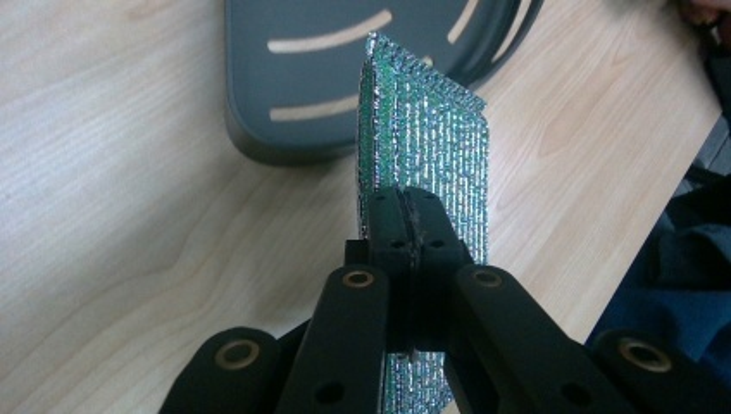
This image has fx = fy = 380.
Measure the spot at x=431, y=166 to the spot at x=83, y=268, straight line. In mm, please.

167 mm or so.

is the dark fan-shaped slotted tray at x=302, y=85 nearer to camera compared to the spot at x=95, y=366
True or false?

false

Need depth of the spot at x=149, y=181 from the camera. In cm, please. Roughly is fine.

Close to 19 cm.

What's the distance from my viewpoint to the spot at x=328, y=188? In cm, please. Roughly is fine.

Its depth is about 22 cm.

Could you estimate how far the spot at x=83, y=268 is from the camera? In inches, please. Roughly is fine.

7 in.

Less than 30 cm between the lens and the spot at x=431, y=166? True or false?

true

